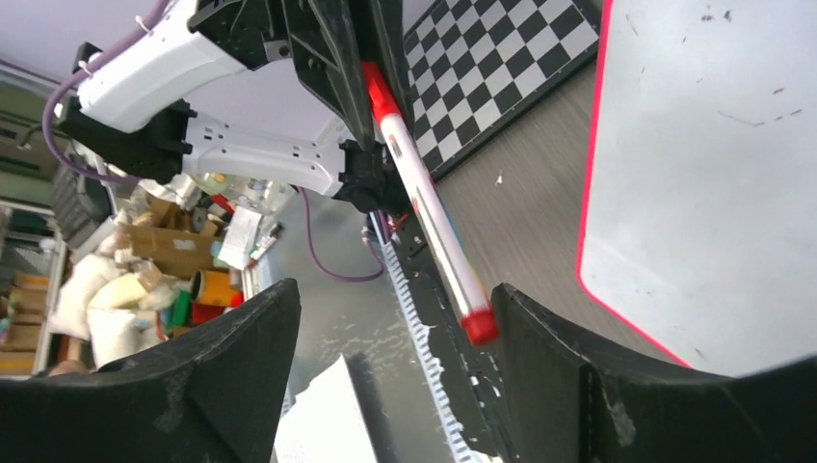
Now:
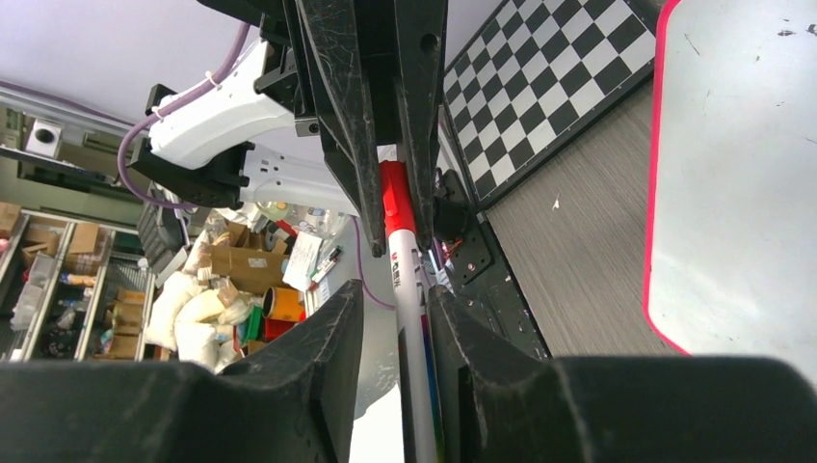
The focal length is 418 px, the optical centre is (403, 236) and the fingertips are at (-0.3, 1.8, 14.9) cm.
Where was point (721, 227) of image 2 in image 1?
[646, 192]
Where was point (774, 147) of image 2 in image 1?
[693, 118]
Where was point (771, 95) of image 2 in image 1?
[692, 73]
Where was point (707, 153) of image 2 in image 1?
[639, 125]
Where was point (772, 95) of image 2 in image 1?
[693, 72]
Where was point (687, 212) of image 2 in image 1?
[620, 181]
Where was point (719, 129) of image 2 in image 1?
[649, 103]
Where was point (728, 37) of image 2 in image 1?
[661, 19]
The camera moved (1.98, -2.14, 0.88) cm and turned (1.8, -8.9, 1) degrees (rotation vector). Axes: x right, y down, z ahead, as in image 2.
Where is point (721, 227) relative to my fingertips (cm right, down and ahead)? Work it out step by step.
In image 1: (646, 192)
Lens distortion: small
Corrected for the turn = (646, 192) rotated by (-1.8, 8.9, -1) degrees = (741, 196)
Disparity in y = 196 − 227 = -31 px
Pixels from centre = 196 − 236 = -40 px
Depth = (focal length × move down − pixels from centre × move ahead) ÷ disparity = (418 × (-2.14) − (-40) × 0.88) ÷ (-31) = (-894.52 − (-35.2)) ÷ (-31) = -859.32 ÷ (-31) = 27.7 cm
Right of the camera ≈ 21.3 cm
Down from the camera ≈ -0.6 cm
Offset = (right, down, depth) − fingertips = (21.3, -0.6, 27.7) − (-0.3, 1.8, 14.9) = (21.6, -2.4, 12.8) cm
Is that point where the fingertips would close? no
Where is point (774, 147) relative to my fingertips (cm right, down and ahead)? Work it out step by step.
In image 1: (693, 118)
Lens distortion: small
Corrected for the turn = (693, 118) rotated by (-1.8, 8.9, -1) degrees = (796, 111)
Disparity in y = 111 − 147 = -36 px
Pixels from centre = 111 − 236 = -125 px
Depth = (focal length × move down − pixels from centre × move ahead) ÷ disparity = (418 × (-2.14) − (-125) × 0.88) ÷ (-36) = (-894.52 − (-110)) ÷ (-36) = -784.52 ÷ (-36) = 21.8 cm
Right of the camera ≈ 19.6 cm
Down from the camera ≈ -4.7 cm
Offset = (right, down, depth) − fingertips = (19.6, -4.7, 21.8) − (-0.3, 1.8, 14.9) = (19.9, -6.5, 6.9) cm
Is that point where the fingertips would close? no
